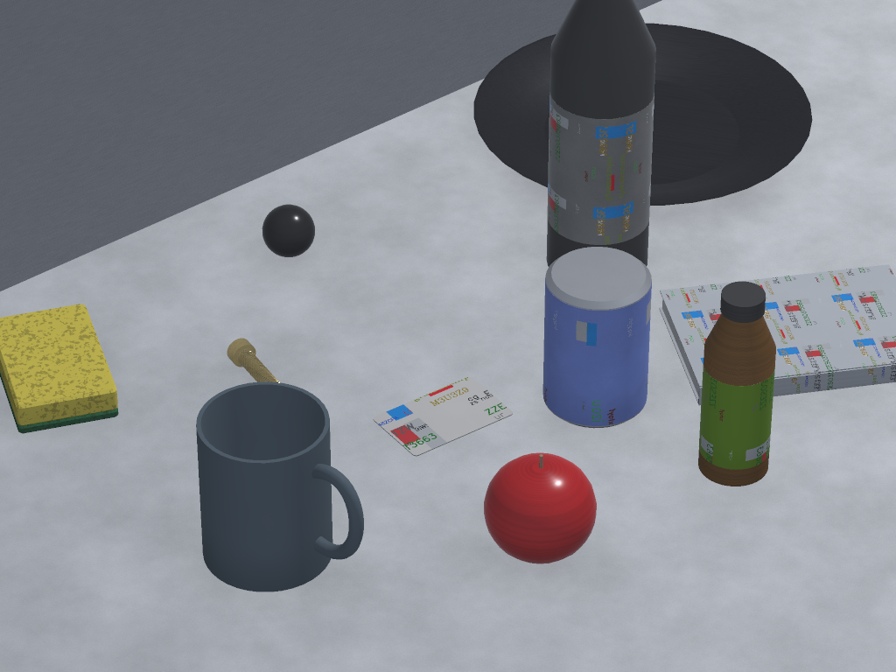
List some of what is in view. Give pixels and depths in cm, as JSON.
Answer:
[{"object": "ball", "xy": [288, 230], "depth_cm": 267.4}, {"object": "can", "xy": [597, 337], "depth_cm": 247.9}]

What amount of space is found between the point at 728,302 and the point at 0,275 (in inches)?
69.70

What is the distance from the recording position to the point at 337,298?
8.719 ft

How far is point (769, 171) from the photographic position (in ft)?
9.05

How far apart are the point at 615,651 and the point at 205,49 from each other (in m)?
2.19

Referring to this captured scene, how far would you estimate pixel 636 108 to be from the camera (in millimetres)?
2583

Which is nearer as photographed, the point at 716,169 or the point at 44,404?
the point at 44,404

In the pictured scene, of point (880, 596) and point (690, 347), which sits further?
point (690, 347)

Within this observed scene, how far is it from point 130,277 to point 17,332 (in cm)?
12.8

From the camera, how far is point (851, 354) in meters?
2.57

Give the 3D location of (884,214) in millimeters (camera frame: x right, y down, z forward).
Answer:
(334, -93, 2747)

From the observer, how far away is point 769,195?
276.8 centimetres

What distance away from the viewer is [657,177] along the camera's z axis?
2781mm

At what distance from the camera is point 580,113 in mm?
2581

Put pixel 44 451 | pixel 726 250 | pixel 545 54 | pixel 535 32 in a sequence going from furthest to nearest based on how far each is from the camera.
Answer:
1. pixel 535 32
2. pixel 545 54
3. pixel 726 250
4. pixel 44 451

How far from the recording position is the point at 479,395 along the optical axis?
256.1cm

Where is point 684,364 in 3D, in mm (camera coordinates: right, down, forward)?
(171, 21, 2590)

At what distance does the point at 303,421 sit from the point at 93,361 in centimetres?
22.3
